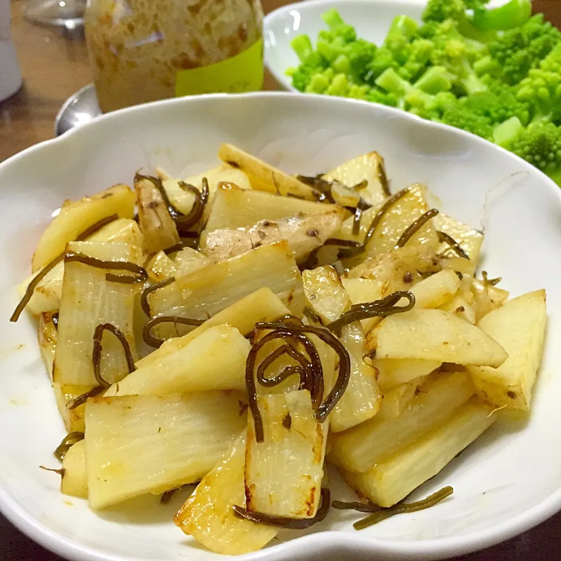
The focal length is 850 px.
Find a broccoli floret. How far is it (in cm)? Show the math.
Location: (416, 92)
Endpoints: (376, 82), (455, 99)
Size in the image = √((455 − 376)² + (99 − 82)²) = 81 px
Real size ≈ 4.0 cm
Depth = focal length × real size / size in the image = 850 × 4.0 / 81 = 42.0 cm
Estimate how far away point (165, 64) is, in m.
0.338
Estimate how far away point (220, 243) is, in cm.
28.0
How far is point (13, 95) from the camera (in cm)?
43.5
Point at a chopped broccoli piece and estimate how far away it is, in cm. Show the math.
Location: (497, 104)
Endpoints: (462, 99), (529, 110)
Size in the image = √((529 − 462)² + (110 − 99)²) = 68 px
Real size ≈ 3.2 cm
Depth = focal length × real size / size in the image = 850 × 3.2 / 68 = 40.0 cm
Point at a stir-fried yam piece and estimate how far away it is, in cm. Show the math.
Location: (155, 442)
Endpoints: (86, 466), (244, 415)
Size in the image = √((244 − 86)² + (466 − 415)²) = 166 px
Real size ≈ 4.8 cm
Depth = focal length × real size / size in the image = 850 × 4.8 / 166 = 24.6 cm
